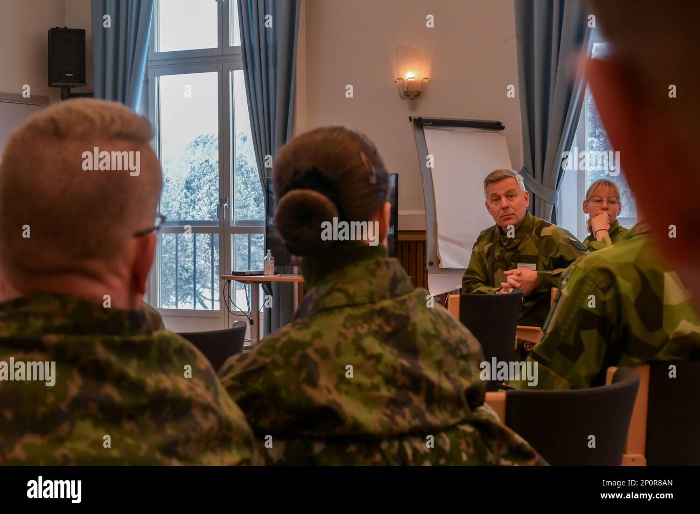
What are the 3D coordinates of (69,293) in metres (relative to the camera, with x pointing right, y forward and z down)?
(-0.33, 0.74, 0.04)

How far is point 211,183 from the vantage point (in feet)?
22.3

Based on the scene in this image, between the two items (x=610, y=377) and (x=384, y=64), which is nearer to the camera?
(x=610, y=377)

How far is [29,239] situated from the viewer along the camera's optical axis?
0.73m

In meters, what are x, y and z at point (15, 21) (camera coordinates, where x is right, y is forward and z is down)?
(-3.50, 6.59, -2.46)

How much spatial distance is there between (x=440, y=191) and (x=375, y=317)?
4.31 m

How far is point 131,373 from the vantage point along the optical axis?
74 centimetres

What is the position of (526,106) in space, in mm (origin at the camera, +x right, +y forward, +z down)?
(1516, 5426, -1294)

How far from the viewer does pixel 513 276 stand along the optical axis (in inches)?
124

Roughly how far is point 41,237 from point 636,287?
116 cm

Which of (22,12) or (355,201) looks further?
(22,12)

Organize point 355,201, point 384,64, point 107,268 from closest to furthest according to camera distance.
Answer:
point 107,268
point 355,201
point 384,64

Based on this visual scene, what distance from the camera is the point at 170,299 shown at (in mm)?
7141

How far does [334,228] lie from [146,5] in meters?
6.49

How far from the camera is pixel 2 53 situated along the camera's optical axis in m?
6.49

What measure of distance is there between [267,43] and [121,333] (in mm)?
6009

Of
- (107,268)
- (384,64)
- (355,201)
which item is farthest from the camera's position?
(384,64)

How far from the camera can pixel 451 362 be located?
1.18 metres

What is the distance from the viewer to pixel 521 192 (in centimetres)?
350

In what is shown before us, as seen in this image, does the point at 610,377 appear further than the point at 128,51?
No

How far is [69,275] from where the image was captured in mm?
742

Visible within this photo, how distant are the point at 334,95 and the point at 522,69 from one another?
1854mm

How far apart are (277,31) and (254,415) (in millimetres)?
5777
